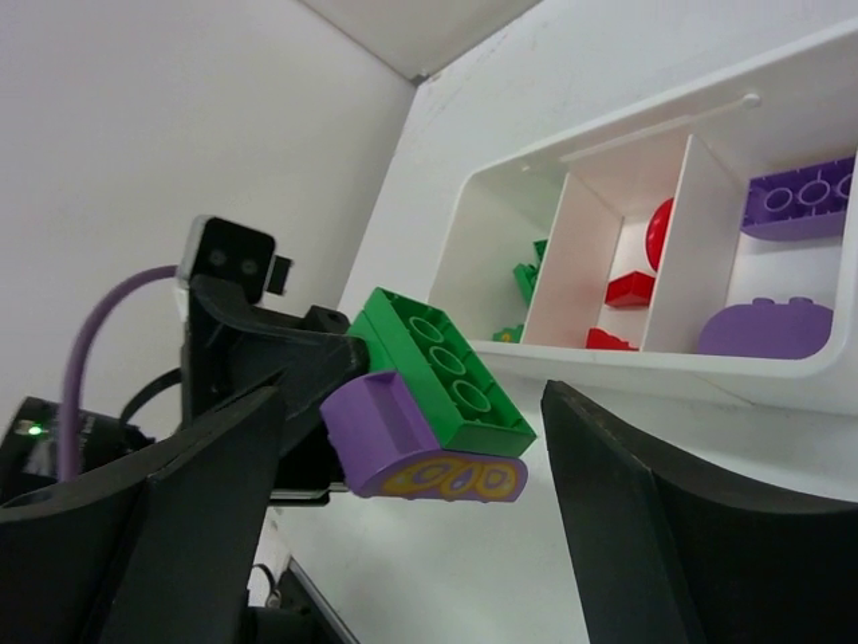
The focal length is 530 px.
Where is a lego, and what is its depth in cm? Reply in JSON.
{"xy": [797, 204], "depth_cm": 26.0}
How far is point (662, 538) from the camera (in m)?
0.07
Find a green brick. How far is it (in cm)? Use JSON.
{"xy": [412, 338], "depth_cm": 15.8}
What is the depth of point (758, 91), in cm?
23.5
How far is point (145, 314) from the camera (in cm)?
71.1
